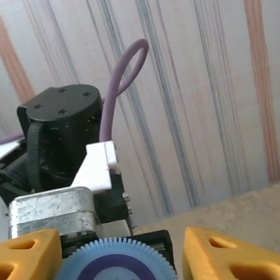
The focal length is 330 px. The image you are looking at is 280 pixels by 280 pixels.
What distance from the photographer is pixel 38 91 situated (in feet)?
2.343

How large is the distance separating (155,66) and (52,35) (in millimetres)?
231

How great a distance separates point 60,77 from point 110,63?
112 millimetres

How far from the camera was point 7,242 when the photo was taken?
81 millimetres

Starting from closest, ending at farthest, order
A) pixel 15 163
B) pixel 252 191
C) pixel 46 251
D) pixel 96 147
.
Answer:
pixel 46 251 < pixel 96 147 < pixel 15 163 < pixel 252 191

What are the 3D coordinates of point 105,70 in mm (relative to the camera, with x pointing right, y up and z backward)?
(-76, 153, -713)

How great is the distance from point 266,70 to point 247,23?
0.408ft

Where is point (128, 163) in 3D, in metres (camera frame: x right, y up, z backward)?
(-0.029, -0.059, -0.829)

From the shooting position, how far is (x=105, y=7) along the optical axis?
0.656m

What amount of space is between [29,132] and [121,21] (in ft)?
1.649

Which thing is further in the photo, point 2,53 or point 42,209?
point 2,53

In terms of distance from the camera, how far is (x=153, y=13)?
2.217ft

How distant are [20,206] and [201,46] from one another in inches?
25.18

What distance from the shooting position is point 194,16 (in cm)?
69.0

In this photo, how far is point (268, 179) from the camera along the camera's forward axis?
0.912 meters

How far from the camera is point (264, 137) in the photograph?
851 mm

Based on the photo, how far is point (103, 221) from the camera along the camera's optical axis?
0.163 meters

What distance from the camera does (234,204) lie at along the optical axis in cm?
81.4

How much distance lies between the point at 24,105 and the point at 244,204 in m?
0.667

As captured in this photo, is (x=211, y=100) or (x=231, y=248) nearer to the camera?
(x=231, y=248)

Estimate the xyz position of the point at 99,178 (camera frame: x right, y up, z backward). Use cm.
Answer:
(-2.1, -1.9, -17.0)

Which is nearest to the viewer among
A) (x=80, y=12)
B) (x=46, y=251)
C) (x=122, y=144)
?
(x=46, y=251)

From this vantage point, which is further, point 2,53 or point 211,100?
point 211,100
